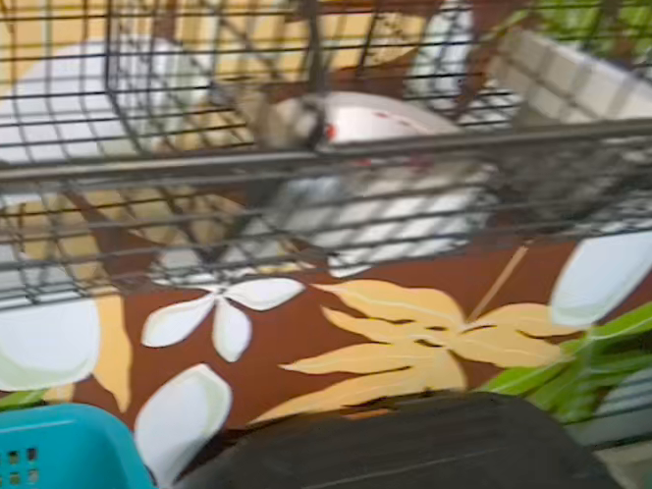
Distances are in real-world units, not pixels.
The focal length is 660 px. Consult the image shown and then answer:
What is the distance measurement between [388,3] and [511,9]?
69mm

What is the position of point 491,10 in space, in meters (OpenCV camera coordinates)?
(0.067, -0.098, 0.368)

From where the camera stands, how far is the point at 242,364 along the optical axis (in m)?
0.419

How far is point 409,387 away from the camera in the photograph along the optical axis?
51.6 centimetres

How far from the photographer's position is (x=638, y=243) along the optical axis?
54.2 cm

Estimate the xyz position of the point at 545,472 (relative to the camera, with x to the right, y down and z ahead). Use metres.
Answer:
(0.124, 0.133, 0.460)

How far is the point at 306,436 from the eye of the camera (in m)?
0.425

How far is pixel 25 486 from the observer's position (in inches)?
12.92

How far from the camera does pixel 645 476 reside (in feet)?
1.926

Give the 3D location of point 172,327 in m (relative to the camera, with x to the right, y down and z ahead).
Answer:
(-0.086, 0.044, 0.374)

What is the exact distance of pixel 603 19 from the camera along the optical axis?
15.95 inches

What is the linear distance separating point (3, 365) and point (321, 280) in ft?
0.627

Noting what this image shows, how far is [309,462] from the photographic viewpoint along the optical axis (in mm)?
407

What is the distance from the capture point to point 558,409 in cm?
62.8

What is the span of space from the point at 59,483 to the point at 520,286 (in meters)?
0.327

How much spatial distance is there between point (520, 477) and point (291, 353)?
0.150 m

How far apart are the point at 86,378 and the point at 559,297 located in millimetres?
333
